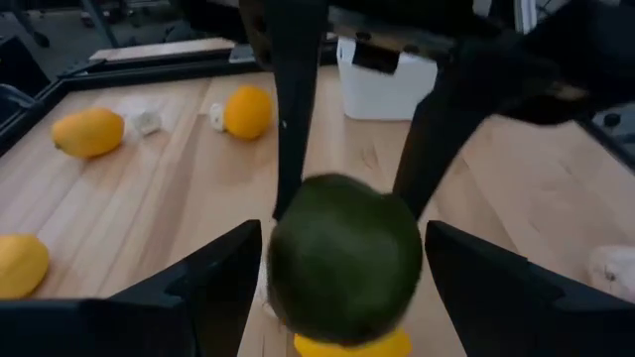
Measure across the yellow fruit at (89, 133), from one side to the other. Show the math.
Real size ~ 5.4 cm
Edges: (82, 111), (96, 155)
Size in pixels = sqrt((96 - 82)**2 + (155 - 111)**2) = 46 px
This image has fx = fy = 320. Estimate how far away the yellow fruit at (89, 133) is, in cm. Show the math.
Depth = focal length * real size / size in pixels = 320 * 5.4 / 46 = 37.6 cm
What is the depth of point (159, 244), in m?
0.293
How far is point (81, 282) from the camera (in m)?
0.269
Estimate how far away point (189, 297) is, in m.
0.060
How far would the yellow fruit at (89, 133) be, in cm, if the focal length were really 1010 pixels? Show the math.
Depth = focal length * real size / size in pixels = 1010 * 5.4 / 46 = 118.6 cm
